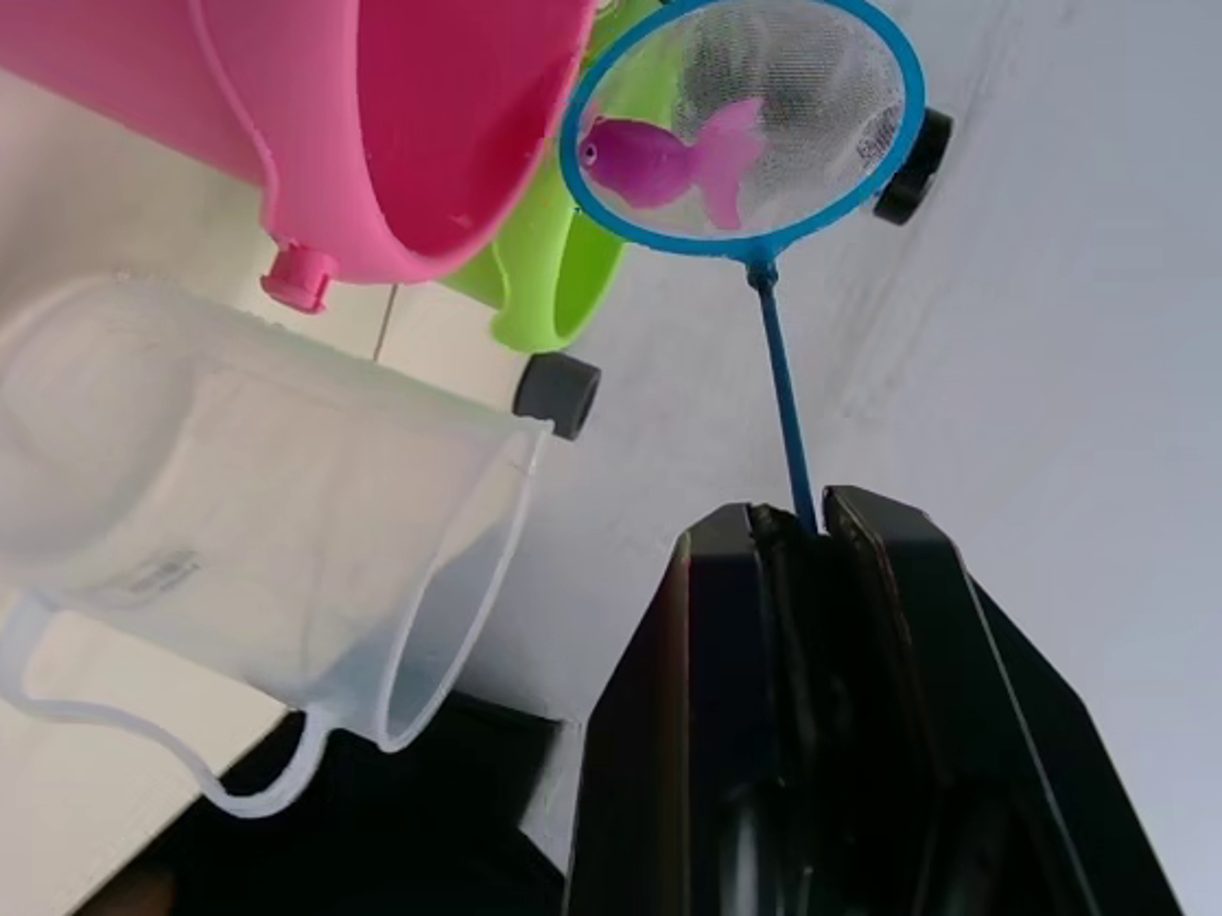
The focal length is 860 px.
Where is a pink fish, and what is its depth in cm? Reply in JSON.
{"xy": [637, 160], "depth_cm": 17.7}
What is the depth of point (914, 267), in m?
0.656
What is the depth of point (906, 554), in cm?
7.1
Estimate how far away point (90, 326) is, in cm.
20.6
